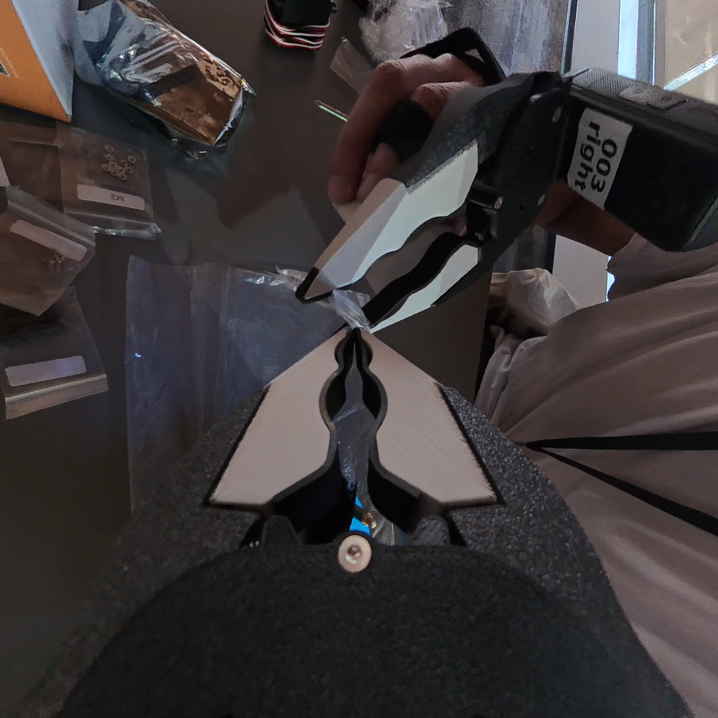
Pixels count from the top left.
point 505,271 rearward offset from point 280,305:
1342 mm
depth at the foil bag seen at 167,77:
177 mm
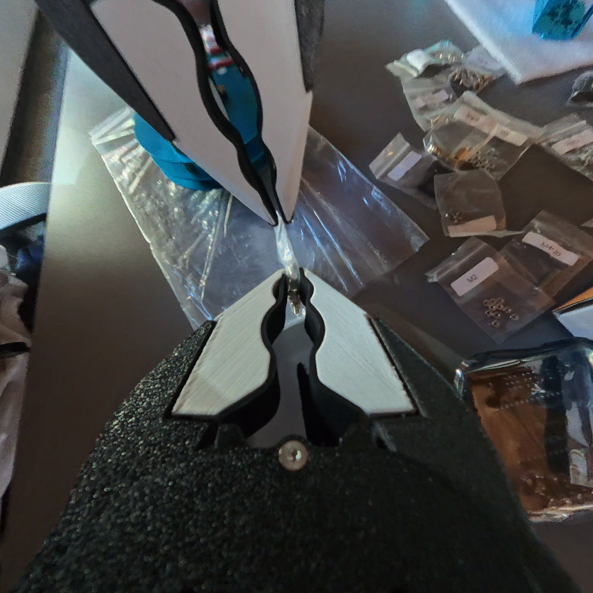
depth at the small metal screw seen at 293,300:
139 mm
